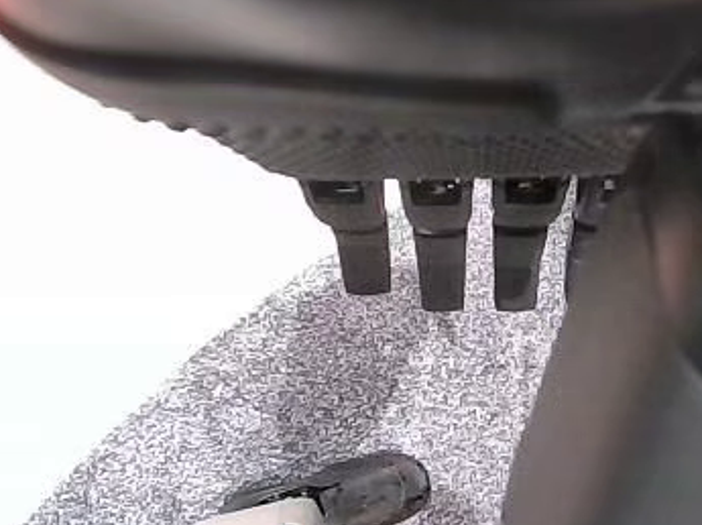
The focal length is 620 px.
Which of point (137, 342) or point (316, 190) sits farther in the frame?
point (137, 342)

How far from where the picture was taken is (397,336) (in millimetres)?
585

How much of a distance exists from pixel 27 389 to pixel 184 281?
6.11 inches

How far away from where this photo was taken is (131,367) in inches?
22.86

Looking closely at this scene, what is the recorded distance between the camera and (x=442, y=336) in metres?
0.586

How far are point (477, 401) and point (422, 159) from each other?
521 millimetres

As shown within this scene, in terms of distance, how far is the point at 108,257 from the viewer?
60.8 cm

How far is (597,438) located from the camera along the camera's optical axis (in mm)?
53

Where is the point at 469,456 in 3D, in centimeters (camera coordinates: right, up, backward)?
(11.0, -18.2, -55.5)

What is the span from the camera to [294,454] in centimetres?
55.6

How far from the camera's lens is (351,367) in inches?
22.73

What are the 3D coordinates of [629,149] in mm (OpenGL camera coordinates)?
(31, 13, -65)

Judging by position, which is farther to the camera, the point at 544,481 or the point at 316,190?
the point at 316,190

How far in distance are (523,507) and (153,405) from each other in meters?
0.546

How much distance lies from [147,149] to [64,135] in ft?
0.239

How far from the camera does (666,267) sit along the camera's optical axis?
1.84 inches

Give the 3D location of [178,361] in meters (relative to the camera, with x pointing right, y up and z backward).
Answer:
(-0.150, -0.090, -0.581)

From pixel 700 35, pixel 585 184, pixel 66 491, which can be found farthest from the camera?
pixel 66 491

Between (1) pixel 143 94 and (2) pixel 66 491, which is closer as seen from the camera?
(1) pixel 143 94

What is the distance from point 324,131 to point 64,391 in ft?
1.871

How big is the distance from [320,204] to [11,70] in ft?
2.020

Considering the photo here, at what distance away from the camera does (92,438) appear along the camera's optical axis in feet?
1.851

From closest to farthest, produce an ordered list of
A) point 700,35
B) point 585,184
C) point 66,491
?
point 700,35 < point 585,184 < point 66,491
